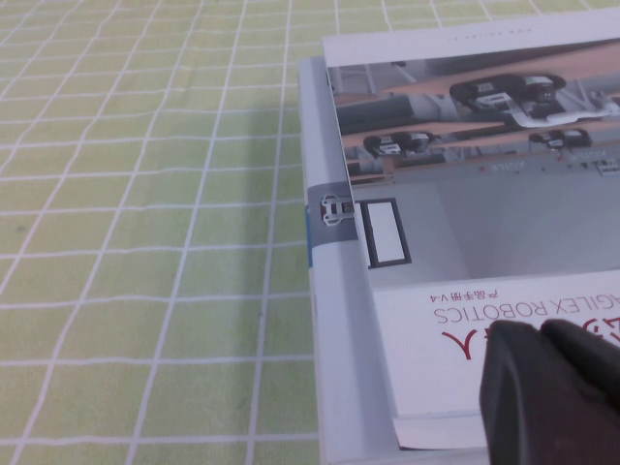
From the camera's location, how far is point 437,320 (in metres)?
0.211

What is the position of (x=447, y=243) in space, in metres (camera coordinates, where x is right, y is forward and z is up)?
(0.057, 0.248, -0.002)

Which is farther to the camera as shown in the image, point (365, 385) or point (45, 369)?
point (45, 369)

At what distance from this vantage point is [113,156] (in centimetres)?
42.3

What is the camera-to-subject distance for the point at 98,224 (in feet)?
1.204

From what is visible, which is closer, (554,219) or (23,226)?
(554,219)

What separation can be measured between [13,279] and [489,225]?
0.860ft

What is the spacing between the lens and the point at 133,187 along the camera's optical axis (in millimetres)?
393

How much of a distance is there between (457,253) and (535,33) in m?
0.199

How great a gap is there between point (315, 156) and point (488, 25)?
0.569 ft

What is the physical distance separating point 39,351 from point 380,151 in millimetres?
198

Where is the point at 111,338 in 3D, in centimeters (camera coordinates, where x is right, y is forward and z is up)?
(-10.1, 29.8, -5.1)

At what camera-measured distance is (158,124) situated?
0.450m

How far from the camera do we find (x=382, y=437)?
17.5cm

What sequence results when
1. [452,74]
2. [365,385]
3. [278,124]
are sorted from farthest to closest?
1. [278,124]
2. [452,74]
3. [365,385]

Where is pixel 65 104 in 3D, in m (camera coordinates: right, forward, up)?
(-0.202, 0.487, 0.110)

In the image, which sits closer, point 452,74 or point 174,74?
point 452,74

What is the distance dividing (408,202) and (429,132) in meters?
0.058

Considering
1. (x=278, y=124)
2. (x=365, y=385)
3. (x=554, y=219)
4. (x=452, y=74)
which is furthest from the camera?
(x=278, y=124)

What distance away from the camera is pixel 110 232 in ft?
1.181

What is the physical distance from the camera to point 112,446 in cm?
25.2

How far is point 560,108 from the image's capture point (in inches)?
12.36

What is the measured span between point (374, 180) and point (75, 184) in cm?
22.6
